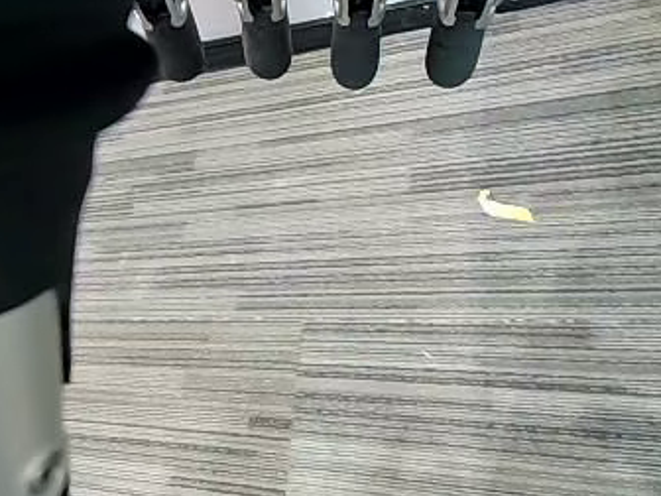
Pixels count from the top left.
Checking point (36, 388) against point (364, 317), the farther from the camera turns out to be point (364, 317).
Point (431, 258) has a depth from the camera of 27 in.
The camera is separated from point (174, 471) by 28 in.
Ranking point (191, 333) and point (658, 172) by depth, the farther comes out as point (191, 333).
